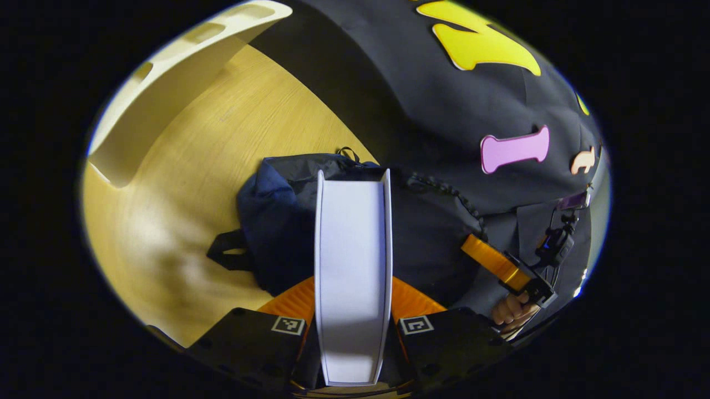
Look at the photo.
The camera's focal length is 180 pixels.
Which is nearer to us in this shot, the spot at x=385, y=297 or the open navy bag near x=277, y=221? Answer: The spot at x=385, y=297
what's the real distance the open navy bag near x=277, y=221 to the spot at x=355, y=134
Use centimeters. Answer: 37.4 cm
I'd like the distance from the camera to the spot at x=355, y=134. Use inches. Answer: 19.0 in
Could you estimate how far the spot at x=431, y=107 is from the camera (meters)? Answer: 0.321 m
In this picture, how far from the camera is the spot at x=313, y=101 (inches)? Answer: 13.4 in
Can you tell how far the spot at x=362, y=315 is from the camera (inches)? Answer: 3.3 in
